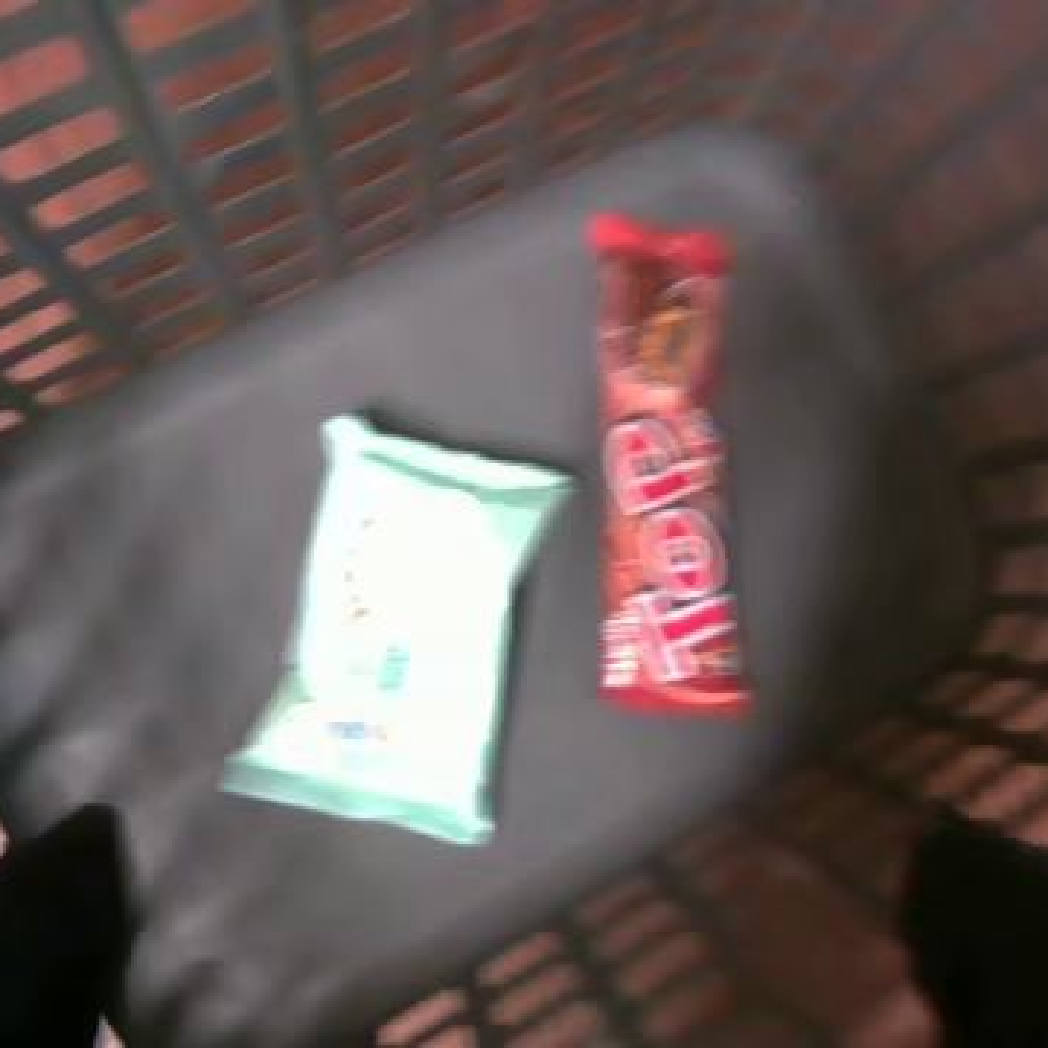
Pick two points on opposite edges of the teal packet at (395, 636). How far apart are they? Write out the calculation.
Physical size ≈ 13.2 cm
Opposite edges: (354, 817), (439, 448)
Size in pixels = √((439 − 354)² + (817 − 448)²) = 379 px
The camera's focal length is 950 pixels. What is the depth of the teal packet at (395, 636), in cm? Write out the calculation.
Depth = focal length × physical size ÷ size in pixels = 950 × 13.2 ÷ 379 = 33.1 cm
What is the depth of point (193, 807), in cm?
32.0
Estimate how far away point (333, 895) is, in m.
0.324
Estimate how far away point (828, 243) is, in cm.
35.4
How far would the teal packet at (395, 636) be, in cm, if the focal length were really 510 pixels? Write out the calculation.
Depth = focal length × physical size ÷ size in pixels = 510 × 13.2 ÷ 379 = 17.8 cm
